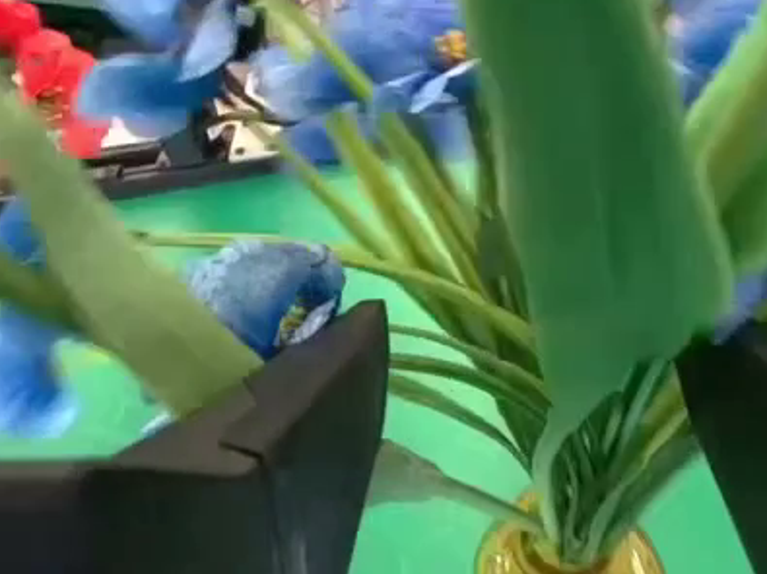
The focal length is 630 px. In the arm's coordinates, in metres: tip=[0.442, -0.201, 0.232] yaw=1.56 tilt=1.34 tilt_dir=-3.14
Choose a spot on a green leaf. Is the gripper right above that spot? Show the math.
Green leaf: at (593, 171)
Going straight down, the gripper lands at: (523, 331)
Offset right in the picture ~ 0.008 m
Offset up in the picture ~ -0.009 m, ignoring height (the point only appears above the landing spot because of the viewpoint)
Picture right, in the arm's axes = (cos(yaw), sin(yaw)) = (cos(1.56), sin(1.56)) = (0.011, 1.000)
Picture up, in the arm's axes = (-sin(yaw), cos(yaw)) = (-1.000, 0.011)
Move = offset right * picture right + offset up * picture up = 0.008 * (0.011, 1.000) + (-0.009) * (-1.000, 0.011) = (0.009, 0.008) m
New position = tip + move = (0.442, -0.201) + (0.009, 0.008) = (0.451, -0.193) m
Distance to move = sqrt(0.009**2 + 0.008**2) = 0.012 m
Lined up (within 0.02 m)? 0.012 < 0.02, so yes
